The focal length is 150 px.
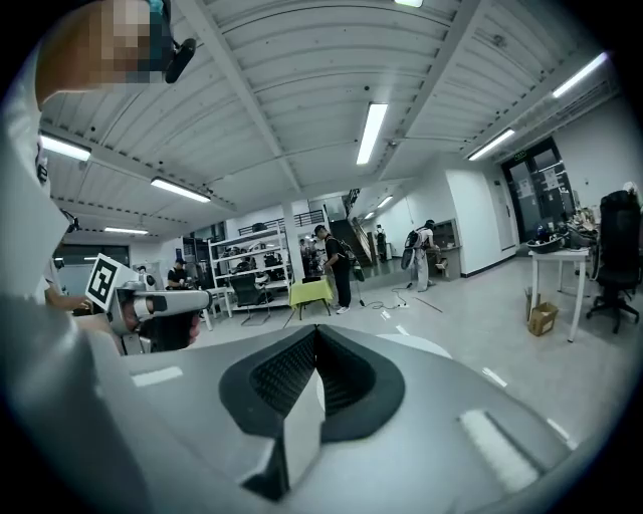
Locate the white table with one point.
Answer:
(428, 346)

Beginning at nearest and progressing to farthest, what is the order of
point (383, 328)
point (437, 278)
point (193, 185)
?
1. point (383, 328)
2. point (193, 185)
3. point (437, 278)

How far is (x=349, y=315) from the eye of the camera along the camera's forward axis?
8.420 ft

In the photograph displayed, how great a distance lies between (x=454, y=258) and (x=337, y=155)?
135.32 inches

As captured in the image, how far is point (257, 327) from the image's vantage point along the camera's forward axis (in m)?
2.663

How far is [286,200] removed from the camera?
13.023 feet

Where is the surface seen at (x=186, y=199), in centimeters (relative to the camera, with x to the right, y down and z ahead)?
(-317.7, -130.7, 285.7)

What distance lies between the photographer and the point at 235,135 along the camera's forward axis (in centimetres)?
169.5

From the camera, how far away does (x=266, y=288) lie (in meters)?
3.527

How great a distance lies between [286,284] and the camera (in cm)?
344.5

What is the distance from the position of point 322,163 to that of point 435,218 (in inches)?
126.39

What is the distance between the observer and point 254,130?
5.637ft

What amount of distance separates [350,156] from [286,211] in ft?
6.913

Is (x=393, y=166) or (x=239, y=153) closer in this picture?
(x=239, y=153)

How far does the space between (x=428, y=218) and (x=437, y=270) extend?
1462 millimetres

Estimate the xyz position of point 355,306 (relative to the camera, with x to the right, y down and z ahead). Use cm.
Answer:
(71.8, 105.7, 290.6)

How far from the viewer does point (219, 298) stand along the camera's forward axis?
3676 mm

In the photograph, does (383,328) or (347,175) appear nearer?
(383,328)
